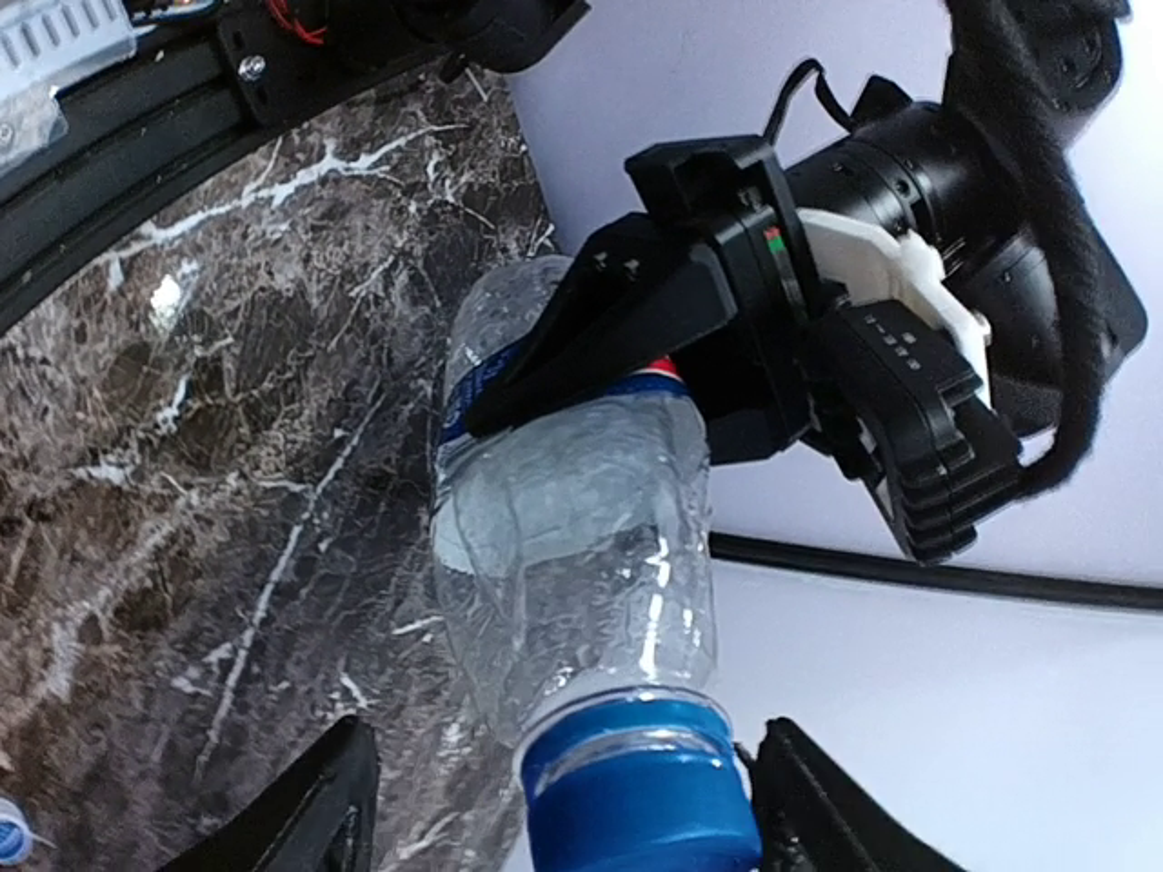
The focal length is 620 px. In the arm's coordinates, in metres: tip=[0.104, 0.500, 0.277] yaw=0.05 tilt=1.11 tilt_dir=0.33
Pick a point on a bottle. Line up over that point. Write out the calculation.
Bottle: at (571, 558)
Spot straight below the gripper: (52, 504)
Offset right in the image ≈ 0.012 m
Offset up in the image ≈ 0.029 m, after correcting for the viewing angle (in raw pixels, the point is below the landing spot)
Image right, in the arm's axes = (cos(yaw), sin(yaw)) = (cos(0.05), sin(0.05)) = (0.999, 0.050)
Image up, in the arm's axes = (-sin(yaw), cos(yaw)) = (-0.050, 0.999)
Move = offset right · image right + offset up · image up = 0.012 · (0.999, 0.050) + 0.029 · (-0.050, 0.999) = (0.011, 0.030) m
Goal = tip + move = (0.104, 0.500) + (0.011, 0.030) = (0.115, 0.530) m
Distance to move = √(0.011² + 0.030²) = 0.032 m
Already lined up (within 0.02 m)? 0.032 ≥ 0.02, so no
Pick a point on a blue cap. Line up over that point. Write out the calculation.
Blue cap: at (644, 803)
Spot straight below the gripper: (52, 504)
Offset right in the image ≈ -0.021 m, after correcting for the viewing angle (in raw pixels, the point is right of the landing spot)
Offset up in the image ≈ 0.015 m, after correcting for the viewing angle (in raw pixels, the point is below the landing spot)
Image right, in the arm's axes = (cos(yaw), sin(yaw)) = (cos(0.05), sin(0.05)) = (0.999, 0.050)
Image up, in the arm's axes = (-sin(yaw), cos(yaw)) = (-0.050, 0.999)
Move = offset right · image right + offset up · image up = -0.021 · (0.999, 0.050) + 0.015 · (-0.050, 0.999) = (-0.022, 0.014) m
Goal = tip + move = (0.104, 0.500) + (-0.022, 0.014) = (0.082, 0.514) m
Distance to move = √((-0.022)² + 0.014²) = 0.026 m
Already lined up (within 0.02 m)? 0.026 ≥ 0.02, so no
